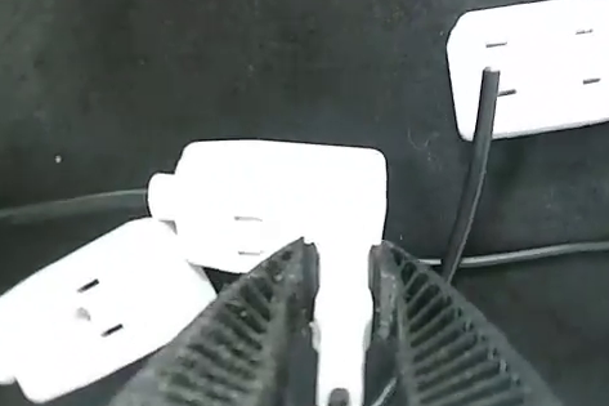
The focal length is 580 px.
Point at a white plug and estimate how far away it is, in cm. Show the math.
Position in the image: (107, 304)
Edge pixels: (61, 260), (120, 368)
Size in pixels = √((120 - 61)² + (368 - 260)²) = 123 px
Physical size ≈ 3.3 cm
Distance from the camera = focal length × physical size / size in pixels = 580 × 3.3 / 123 = 15.6 cm
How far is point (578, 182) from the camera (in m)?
0.16
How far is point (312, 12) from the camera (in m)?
0.16
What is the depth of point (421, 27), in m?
0.16
